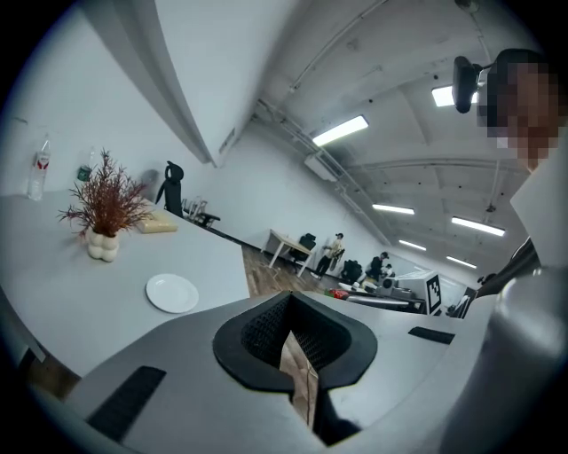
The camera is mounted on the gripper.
depth reading for the spot at pixel <307, 217>: 13.2 ft
nearer of the spot at pixel <381, 127> and the spot at pixel <256, 143>: The spot at pixel <381, 127>
direct distance the spot at pixel <349, 244>–the spot at pixel <269, 176>: 12.7 ft
